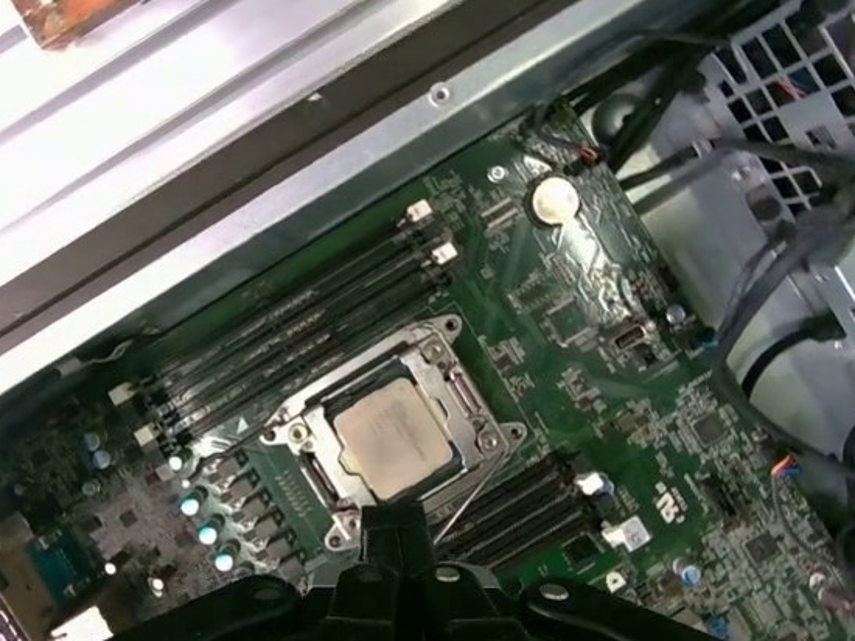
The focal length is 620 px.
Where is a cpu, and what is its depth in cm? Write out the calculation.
Pixel: (394, 437)
Endpoints: (346, 467), (433, 415)
Apparent size = √((433 - 346)² + (467 - 415)²) = 101 px
Real size ≈ 4.4 cm
Distance = focal length · real size / apparent size = 620 · 4.4 / 101 = 27.0 cm
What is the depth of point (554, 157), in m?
0.272
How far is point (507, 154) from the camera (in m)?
0.272
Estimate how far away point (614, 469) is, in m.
0.273
